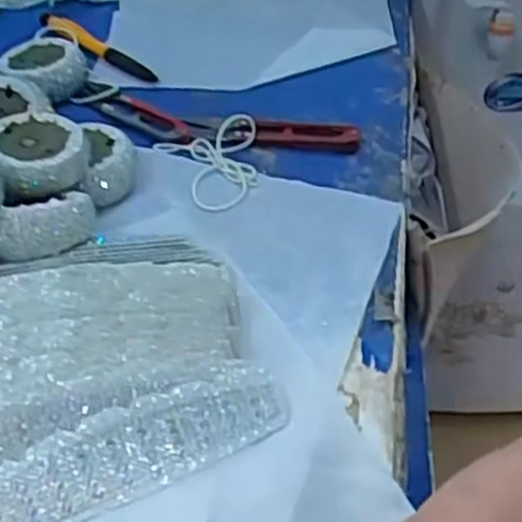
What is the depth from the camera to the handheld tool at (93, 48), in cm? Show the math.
Opposite edges: (41, 15), (158, 80)
True size parallel to the image plane ≈ 9.2 cm
Size in the image = √((158 − 41)² + (80 − 15)²) = 134 px
Focal length ≈ 820 px
Depth = focal length × true size ÷ size in the image = 820 × 9.2 ÷ 134 = 56.3 cm
